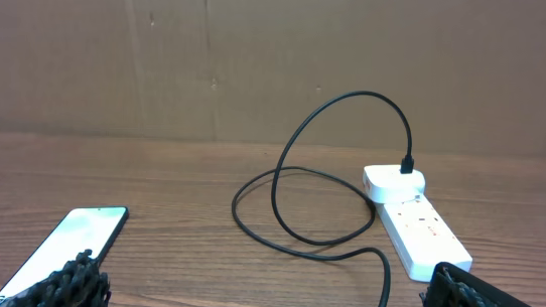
The distance from the camera to the spot at (53,224) is 40.2 centimeters.
The image puts the spot at (15,176) at a depth of 51.3 centimeters.
Of the spot at (424,116) and the spot at (399,289), the camera is farther from the spot at (424,116).
